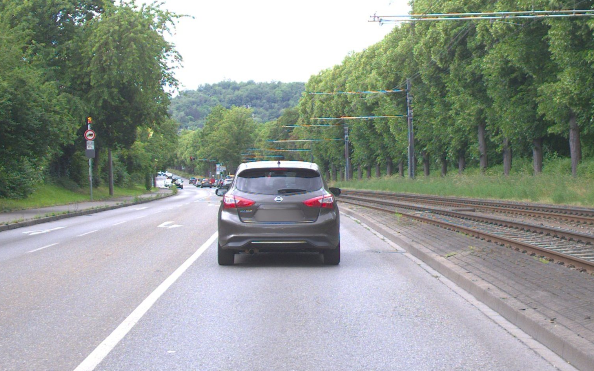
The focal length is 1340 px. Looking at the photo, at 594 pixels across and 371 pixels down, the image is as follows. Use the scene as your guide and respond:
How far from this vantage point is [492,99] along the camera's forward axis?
256ft

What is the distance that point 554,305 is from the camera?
12.2 metres

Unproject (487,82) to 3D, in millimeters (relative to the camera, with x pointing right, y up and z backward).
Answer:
(11034, 5902, -77567)

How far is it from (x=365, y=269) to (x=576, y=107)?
43891mm

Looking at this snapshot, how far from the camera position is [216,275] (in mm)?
17498

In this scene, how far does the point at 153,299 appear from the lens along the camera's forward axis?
14.4 metres

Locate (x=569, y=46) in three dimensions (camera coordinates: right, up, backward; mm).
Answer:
(10835, 5501, -53275)

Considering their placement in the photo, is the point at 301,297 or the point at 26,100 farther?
the point at 26,100

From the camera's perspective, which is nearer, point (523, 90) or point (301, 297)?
point (301, 297)

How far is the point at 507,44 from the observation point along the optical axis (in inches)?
2689

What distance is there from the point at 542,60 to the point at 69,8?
29546 millimetres

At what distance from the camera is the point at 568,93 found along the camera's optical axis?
57.2 m

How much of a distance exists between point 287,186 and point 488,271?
147 inches

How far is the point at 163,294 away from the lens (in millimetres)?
14907

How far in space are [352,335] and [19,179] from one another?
152ft

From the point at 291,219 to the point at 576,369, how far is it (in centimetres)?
913

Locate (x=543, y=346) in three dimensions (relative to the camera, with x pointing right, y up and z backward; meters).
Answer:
(1.98, -1.29, -10.81)

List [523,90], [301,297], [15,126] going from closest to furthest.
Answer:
1. [301,297]
2. [15,126]
3. [523,90]

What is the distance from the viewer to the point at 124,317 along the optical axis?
41.4 feet

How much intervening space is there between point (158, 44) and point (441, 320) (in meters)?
64.9

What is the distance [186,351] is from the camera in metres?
10.7

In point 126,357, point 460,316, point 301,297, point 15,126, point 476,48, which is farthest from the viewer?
point 476,48

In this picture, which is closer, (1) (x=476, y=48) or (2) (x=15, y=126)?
(2) (x=15, y=126)
